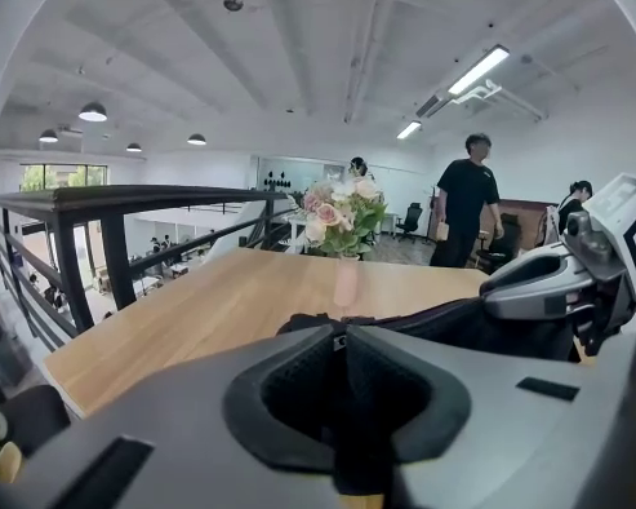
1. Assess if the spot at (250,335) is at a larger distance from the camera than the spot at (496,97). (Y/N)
N
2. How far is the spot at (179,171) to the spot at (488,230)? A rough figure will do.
Roughly 8.0 m
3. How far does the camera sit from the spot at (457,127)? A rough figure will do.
Roughly 3.4 m
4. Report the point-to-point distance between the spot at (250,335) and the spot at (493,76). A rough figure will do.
Roughly 3.9 m
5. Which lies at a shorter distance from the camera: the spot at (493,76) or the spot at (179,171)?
The spot at (493,76)
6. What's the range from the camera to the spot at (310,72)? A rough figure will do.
Roughly 3.0 m
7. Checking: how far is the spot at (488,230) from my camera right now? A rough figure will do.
Roughly 2.9 m
